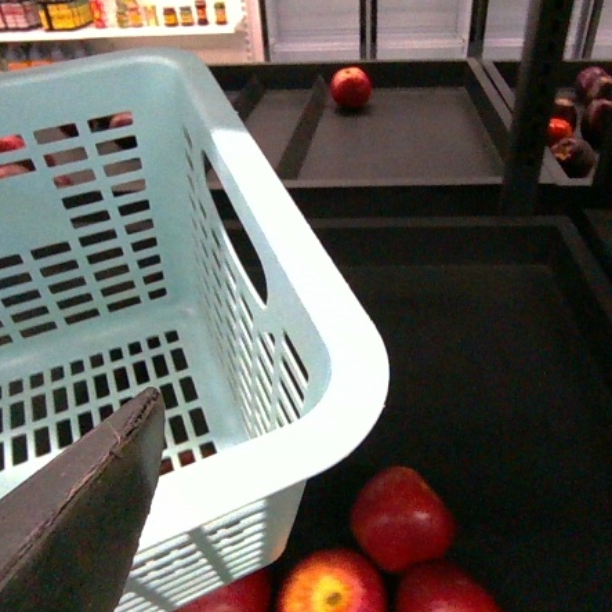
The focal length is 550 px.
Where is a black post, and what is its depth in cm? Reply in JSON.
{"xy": [527, 147], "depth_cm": 76.2}
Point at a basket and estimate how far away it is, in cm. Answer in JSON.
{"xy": [84, 281], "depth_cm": 38.8}
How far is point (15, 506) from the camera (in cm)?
6.9
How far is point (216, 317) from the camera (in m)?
0.355
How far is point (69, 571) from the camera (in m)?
0.072
